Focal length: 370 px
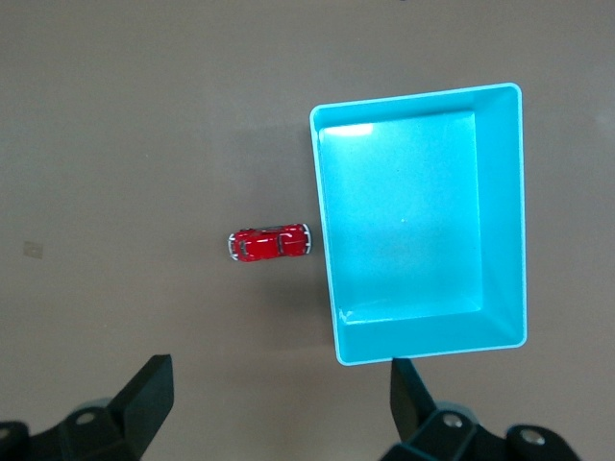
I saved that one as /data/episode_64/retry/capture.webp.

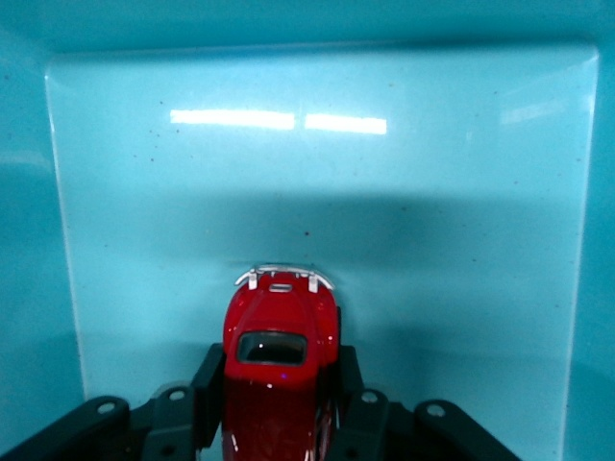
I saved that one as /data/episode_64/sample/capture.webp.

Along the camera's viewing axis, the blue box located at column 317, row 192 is 15.2 cm out.
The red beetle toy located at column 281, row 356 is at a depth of 12.7 cm.
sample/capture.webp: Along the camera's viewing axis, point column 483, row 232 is 15.2 cm out.
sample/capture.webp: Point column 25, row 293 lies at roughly 14.3 cm from the camera.
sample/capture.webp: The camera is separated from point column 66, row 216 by 15.8 cm.
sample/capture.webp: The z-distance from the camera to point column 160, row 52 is 14.6 cm.
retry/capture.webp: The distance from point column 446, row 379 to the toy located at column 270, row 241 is 35.0 cm.
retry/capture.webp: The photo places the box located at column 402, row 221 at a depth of 53.7 cm.
